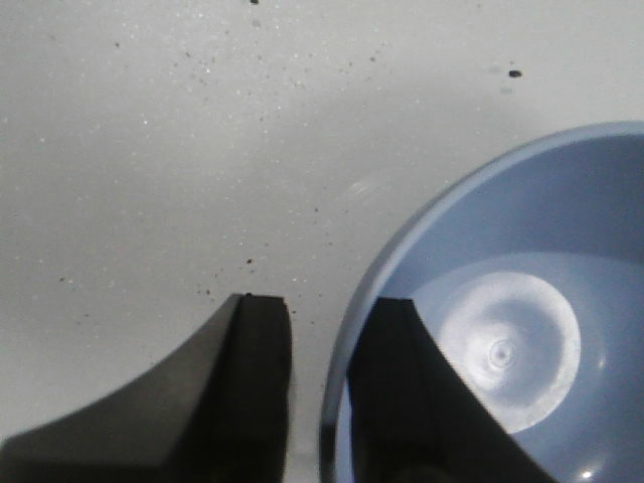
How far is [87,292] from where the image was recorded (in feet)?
0.475

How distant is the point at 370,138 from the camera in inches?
6.10

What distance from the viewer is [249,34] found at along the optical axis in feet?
0.488

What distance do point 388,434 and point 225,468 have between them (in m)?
0.024

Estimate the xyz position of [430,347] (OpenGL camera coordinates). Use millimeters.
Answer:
(21, -25, -96)

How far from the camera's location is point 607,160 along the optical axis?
12.3 centimetres

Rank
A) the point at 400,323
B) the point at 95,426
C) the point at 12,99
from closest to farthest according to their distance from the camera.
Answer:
the point at 95,426 → the point at 400,323 → the point at 12,99

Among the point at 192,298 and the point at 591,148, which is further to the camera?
the point at 192,298

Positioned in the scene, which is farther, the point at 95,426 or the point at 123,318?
the point at 123,318

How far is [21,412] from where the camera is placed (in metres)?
0.143

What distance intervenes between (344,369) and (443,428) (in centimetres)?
2.9

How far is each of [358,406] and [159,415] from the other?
36mm

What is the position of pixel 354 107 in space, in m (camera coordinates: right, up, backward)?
(0.010, 0.035, -0.154)

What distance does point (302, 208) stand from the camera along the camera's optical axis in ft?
0.501

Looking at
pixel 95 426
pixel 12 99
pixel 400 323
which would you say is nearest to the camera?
pixel 95 426

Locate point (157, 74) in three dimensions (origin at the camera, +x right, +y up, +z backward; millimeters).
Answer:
(-48, 42, -145)

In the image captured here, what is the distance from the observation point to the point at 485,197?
134mm

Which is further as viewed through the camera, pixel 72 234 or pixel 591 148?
pixel 72 234

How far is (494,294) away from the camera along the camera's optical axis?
0.531ft

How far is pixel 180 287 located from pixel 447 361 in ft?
0.286

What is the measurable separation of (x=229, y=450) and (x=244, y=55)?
4.46 inches

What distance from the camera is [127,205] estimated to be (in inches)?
5.73

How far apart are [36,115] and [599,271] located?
175 mm
